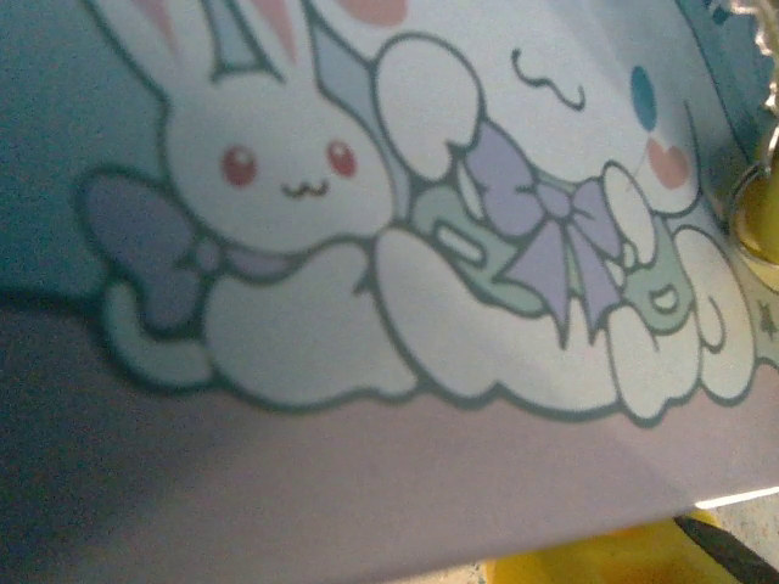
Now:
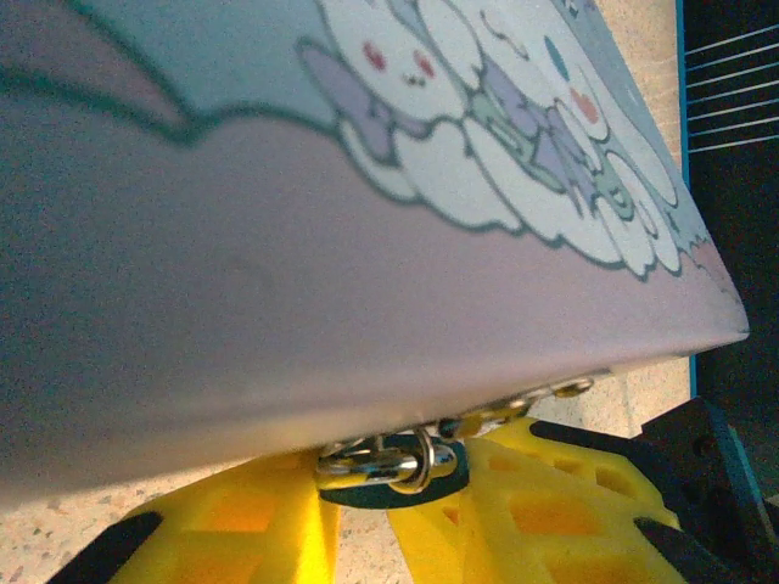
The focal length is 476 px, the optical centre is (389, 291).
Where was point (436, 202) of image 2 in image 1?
moved
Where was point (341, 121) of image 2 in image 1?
moved
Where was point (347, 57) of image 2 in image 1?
moved
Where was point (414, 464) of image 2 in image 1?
out of view
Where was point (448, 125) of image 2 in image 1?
moved
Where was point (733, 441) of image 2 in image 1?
out of view
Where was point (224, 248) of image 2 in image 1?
out of view
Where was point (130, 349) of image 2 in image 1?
out of view
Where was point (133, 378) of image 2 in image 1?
out of view
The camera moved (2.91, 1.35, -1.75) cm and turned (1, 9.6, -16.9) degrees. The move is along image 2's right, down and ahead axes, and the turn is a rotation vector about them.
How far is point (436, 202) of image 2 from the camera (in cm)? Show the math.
Match in image 1: it moved, so can't triangulate
Depth by eye ~ 4.9 cm
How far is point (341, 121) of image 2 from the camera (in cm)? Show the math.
Match in image 1: it moved, so can't triangulate
Depth by eye ~ 4.5 cm
